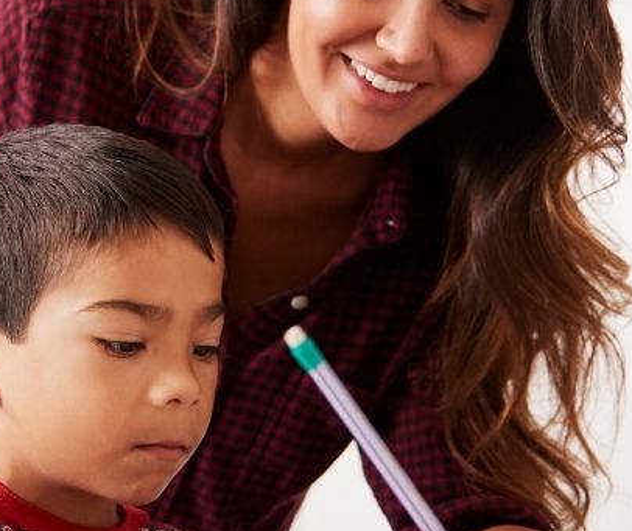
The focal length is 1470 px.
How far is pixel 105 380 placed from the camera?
0.90 metres

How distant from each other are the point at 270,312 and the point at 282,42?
0.84 ft

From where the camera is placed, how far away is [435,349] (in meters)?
1.38

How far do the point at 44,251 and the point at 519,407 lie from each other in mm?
539

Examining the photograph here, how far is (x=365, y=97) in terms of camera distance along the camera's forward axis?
1.24 metres

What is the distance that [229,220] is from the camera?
1.35 m

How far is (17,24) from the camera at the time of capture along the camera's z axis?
4.21 feet

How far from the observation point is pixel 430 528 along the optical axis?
34.9 inches

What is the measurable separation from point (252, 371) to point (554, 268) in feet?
0.96

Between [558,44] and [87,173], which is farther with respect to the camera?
[558,44]

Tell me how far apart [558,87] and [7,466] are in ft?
1.99

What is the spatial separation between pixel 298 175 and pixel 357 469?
140cm

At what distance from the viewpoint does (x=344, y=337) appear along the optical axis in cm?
139

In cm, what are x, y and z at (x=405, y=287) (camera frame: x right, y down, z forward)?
(9, 2, 142)

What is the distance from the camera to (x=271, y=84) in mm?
1409

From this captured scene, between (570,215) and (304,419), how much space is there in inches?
12.3

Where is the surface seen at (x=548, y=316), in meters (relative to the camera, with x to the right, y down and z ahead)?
(0.21, 0.05, 1.37)

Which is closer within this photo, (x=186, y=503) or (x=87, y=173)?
(x=87, y=173)

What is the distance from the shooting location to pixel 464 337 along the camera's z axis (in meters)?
1.35

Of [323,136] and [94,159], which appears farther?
[323,136]

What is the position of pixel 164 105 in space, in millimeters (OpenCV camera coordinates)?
(-137, -145, 1327)
